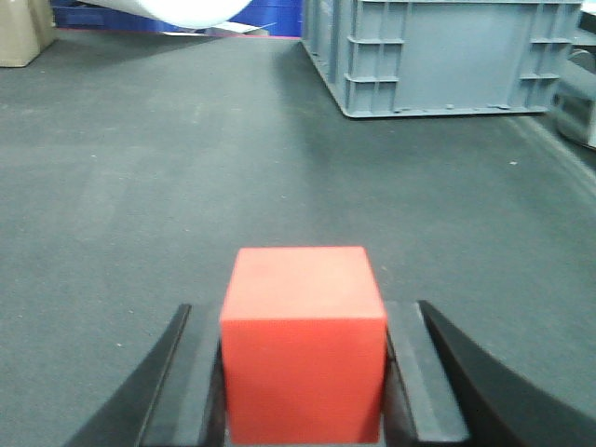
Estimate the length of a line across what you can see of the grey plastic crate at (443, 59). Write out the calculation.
Real size ~ 54.0 cm
Opposite edges: (311, 59), (565, 59)
Size in the image = 565 - 311 = 254 px
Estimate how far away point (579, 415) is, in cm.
7.3
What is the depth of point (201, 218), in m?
0.584
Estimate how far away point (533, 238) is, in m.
0.566
